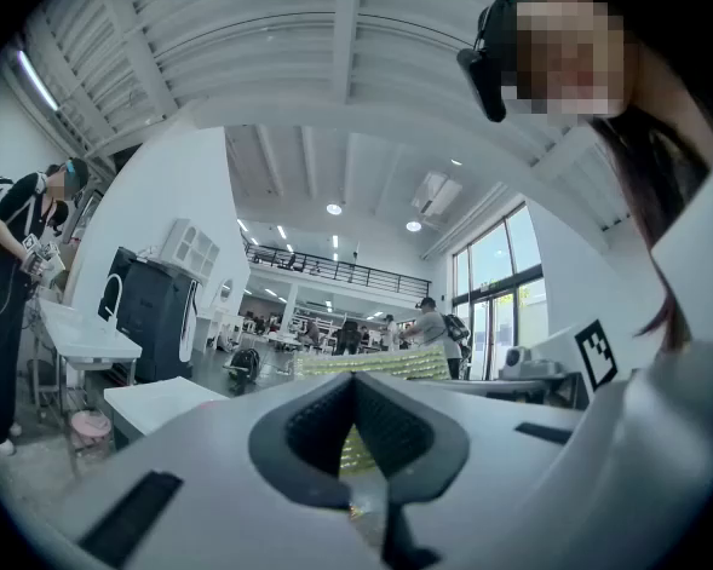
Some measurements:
1. Say how far point (329, 133) is from point (488, 206). Answer in metres.
~4.87 m.
2. Which has more distance from the camera: point (317, 149) or point (487, 349)?
Point (317, 149).
3. What's the depth of point (329, 133) in this frame in metres?
~4.38 m.
4. What's the camera's distance to point (455, 243) in metres?
~5.51 m.
5. Going by depth from the camera, is point (264, 171) the nearer one relative to point (488, 206)? (yes/no)
No.
6. Need depth of point (464, 271) from the camera. Answer in metres.
~5.32 m.
